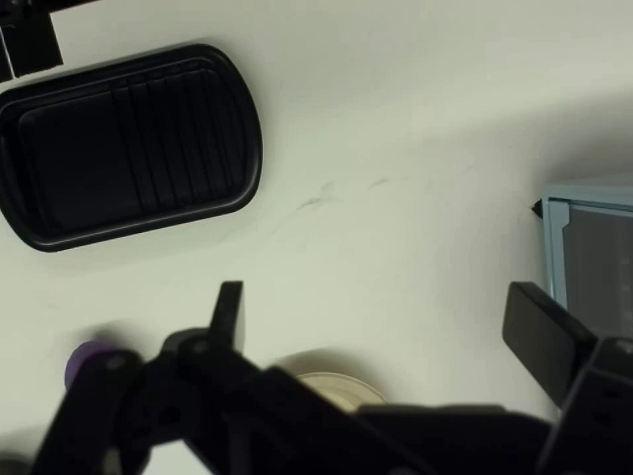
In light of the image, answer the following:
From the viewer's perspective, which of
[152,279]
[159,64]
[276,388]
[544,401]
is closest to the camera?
[276,388]

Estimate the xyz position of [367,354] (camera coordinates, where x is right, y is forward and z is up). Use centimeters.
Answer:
(5.0, 49.2, -11.8)

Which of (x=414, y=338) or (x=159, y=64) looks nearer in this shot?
(x=159, y=64)

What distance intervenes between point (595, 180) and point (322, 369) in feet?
1.01

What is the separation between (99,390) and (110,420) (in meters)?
0.01

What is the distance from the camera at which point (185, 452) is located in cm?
49.9

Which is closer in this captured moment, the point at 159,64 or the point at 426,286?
the point at 159,64

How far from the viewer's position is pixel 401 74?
1.505 ft

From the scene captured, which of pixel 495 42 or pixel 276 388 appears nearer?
pixel 276 388

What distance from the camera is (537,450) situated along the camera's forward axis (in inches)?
3.46

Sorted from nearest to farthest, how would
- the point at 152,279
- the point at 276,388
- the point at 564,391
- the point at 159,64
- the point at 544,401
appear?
1. the point at 276,388
2. the point at 564,391
3. the point at 159,64
4. the point at 152,279
5. the point at 544,401

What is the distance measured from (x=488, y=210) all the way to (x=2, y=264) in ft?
1.59

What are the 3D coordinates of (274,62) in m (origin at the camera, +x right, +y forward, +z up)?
(-0.040, 0.453, 0.164)

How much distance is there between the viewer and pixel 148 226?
0.45 m

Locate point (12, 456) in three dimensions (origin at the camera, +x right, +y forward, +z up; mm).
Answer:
(-326, 493, -234)

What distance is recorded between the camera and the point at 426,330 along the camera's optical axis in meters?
0.49

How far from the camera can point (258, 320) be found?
48.3cm

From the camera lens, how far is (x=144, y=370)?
108mm

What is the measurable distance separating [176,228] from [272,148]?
123 mm

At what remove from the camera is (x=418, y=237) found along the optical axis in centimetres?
47.9

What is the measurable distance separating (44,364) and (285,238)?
0.930 feet

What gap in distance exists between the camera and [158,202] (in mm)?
461

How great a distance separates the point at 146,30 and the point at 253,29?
101 millimetres
